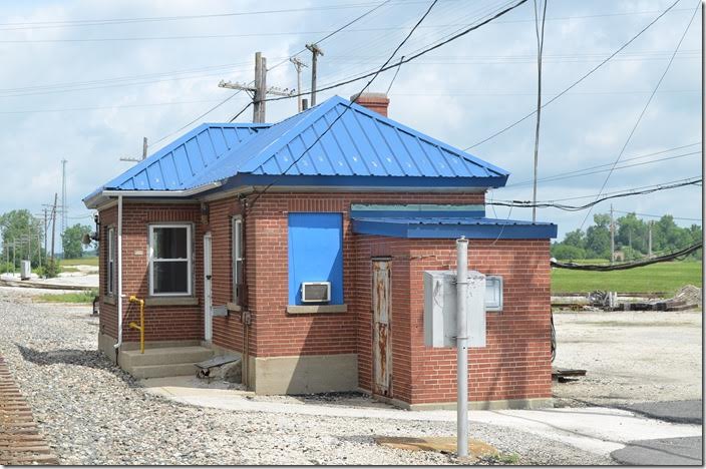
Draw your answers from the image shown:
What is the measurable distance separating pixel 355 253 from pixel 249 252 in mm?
1810

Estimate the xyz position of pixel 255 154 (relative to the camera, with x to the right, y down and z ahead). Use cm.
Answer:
(-171, -140, 1759)

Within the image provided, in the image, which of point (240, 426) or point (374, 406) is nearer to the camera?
point (240, 426)

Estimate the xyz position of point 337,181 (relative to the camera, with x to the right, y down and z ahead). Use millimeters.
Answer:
(-261, -885, 16875)

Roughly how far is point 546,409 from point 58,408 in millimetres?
7218

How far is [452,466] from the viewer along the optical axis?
10.4 m

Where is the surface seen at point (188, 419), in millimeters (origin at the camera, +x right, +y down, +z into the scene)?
(-2206, 2474, 13430)

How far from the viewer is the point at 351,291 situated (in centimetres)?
1714

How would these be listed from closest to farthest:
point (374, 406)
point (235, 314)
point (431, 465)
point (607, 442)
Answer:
1. point (431, 465)
2. point (607, 442)
3. point (374, 406)
4. point (235, 314)

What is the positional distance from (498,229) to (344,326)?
3.38m

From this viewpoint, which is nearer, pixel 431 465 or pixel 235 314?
pixel 431 465

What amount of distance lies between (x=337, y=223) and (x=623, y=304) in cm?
3284

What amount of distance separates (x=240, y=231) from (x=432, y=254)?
15.2 ft

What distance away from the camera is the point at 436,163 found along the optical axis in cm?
1775

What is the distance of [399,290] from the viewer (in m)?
15.2

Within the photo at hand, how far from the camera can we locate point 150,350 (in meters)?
20.5

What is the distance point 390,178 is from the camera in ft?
56.2

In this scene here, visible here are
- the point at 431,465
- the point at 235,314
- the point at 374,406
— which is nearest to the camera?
the point at 431,465

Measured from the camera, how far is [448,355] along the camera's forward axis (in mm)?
14867

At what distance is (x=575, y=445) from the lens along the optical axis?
1199 centimetres

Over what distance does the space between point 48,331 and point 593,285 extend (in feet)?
175

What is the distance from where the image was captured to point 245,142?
21703 mm
